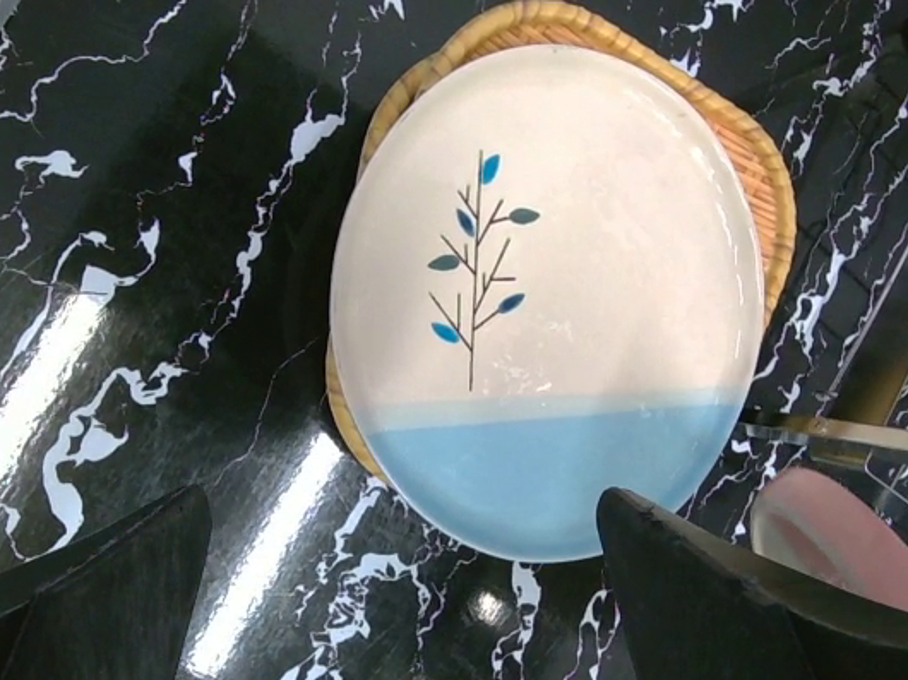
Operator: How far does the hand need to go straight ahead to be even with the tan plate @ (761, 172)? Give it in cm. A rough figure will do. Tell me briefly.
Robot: 21 cm ahead.
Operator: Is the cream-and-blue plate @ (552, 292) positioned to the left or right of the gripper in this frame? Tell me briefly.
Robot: Looks like right.
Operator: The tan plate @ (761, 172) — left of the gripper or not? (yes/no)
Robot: no
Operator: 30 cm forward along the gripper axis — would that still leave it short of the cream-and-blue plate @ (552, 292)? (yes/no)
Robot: no
